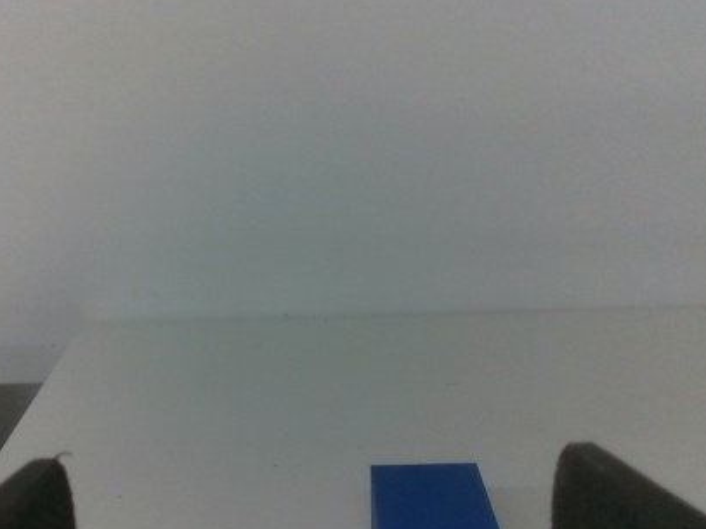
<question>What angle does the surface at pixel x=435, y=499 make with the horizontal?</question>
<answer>Approx. 1°</answer>
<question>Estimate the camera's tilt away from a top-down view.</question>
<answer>Approx. 69°</answer>
